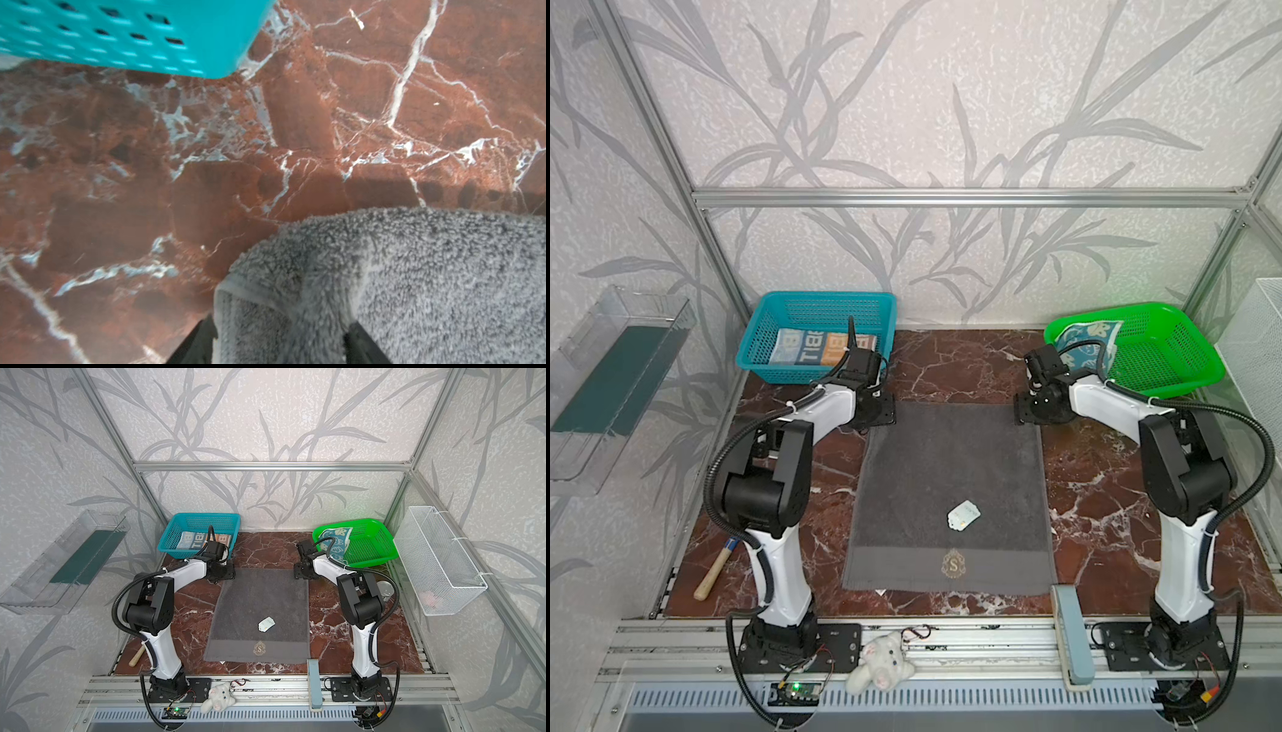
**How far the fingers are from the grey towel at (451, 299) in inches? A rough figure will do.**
4 inches

